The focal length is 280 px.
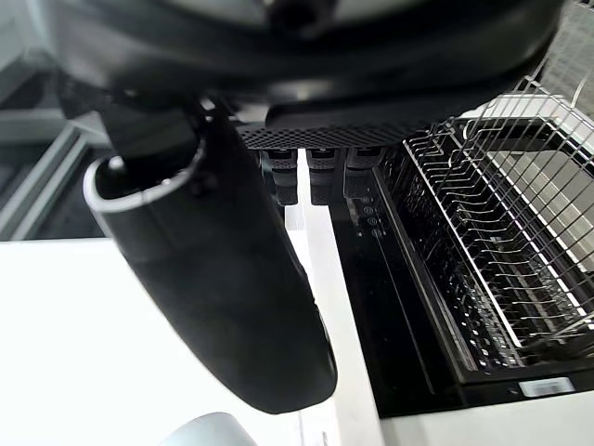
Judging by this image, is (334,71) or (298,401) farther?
(298,401)

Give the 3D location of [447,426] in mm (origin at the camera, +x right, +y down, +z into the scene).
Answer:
(137, 187, 262)

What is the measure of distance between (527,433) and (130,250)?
37.5cm

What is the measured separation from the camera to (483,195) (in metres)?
0.475

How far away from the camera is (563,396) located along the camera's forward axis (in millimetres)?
281

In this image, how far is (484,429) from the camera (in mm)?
261

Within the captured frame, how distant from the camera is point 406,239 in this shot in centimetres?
40.8

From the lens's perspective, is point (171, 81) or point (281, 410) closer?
point (171, 81)

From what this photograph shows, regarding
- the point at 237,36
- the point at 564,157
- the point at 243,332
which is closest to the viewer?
the point at 237,36

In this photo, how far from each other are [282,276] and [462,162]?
571 mm

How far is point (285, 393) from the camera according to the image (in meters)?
0.074

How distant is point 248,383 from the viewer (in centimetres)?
7.1

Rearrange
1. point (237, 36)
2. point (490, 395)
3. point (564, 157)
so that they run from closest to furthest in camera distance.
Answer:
point (237, 36) → point (490, 395) → point (564, 157)

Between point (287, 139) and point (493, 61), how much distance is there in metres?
0.051

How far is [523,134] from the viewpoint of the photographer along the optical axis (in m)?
0.578

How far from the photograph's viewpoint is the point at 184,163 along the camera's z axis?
0.050m

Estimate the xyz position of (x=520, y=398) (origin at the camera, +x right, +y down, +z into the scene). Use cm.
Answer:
(22.2, 17.3, 28.2)

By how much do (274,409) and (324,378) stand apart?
0.016 metres

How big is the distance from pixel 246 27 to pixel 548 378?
0.416 m

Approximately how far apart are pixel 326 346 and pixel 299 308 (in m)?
0.019

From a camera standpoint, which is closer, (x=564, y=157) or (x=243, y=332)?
(x=243, y=332)

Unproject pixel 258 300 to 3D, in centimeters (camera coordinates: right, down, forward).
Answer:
(-0.9, 1.5, 5.9)

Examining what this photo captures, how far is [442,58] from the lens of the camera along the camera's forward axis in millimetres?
45
